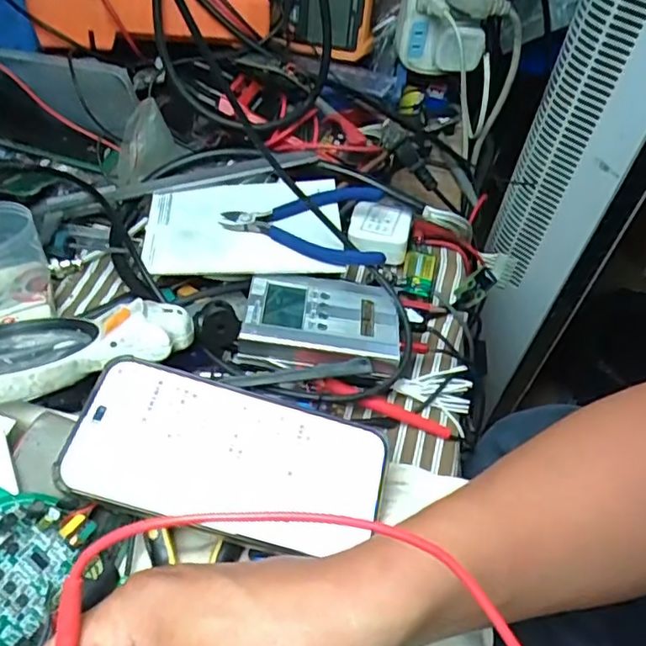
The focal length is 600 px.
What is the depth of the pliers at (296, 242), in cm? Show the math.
Edges: (221, 214), (385, 261)
Actual size across the view ≈ 12.4 cm
Apparent size = √((385 - 221)² + (261 - 214)²) = 171 px
Distance = focal length × actual size / apparent size = 600 × 12.4 / 171 = 43.5 cm
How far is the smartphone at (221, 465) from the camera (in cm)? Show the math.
Edges: (78, 418), (377, 509)
Actual size across the view ≈ 16.4 cm
Apparent size = √((377 - 78)² + (509 - 418)²) = 313 px
Distance = focal length × actual size / apparent size = 600 × 16.4 / 313 = 31.4 cm
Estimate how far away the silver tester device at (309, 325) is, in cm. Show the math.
Edges: (244, 313), (400, 332)
Actual size across the view ≈ 10.8 cm
Apparent size = √((400 - 244)² + (332 - 313)²) = 157 px
Distance = focal length × actual size / apparent size = 600 × 10.8 / 157 = 41.3 cm
